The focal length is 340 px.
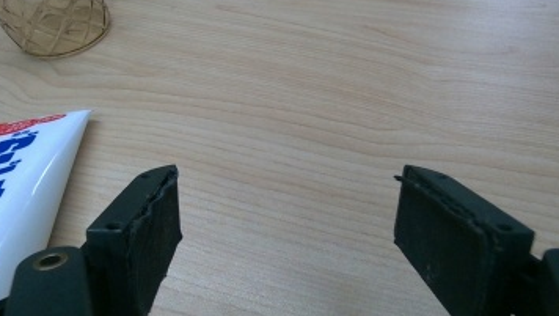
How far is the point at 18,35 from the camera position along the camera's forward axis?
221 millimetres

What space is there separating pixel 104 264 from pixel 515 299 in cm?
8.1

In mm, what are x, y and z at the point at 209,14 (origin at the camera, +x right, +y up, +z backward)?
(-55, 112, -266)

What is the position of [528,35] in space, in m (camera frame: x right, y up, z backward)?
(0.169, 0.084, -0.244)

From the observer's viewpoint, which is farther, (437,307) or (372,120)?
(372,120)

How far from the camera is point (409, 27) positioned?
9.91 inches

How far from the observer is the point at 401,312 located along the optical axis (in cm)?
13.5

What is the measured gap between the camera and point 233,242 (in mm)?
152

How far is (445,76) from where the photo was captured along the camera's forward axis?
21.9 cm

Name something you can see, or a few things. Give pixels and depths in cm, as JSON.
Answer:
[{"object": "mug", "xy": [44, 13], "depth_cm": 21.6}, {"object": "tube", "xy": [3, 195], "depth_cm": 13.3}]

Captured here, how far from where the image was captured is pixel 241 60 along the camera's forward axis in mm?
231

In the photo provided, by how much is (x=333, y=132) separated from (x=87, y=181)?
0.440ft

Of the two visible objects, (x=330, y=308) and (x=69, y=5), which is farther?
(x=69, y=5)

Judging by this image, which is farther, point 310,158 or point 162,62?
point 162,62

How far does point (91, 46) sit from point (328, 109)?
0.588ft

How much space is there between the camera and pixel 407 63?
227 mm

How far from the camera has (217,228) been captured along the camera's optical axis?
156 mm

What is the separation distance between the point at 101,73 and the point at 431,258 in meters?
0.226
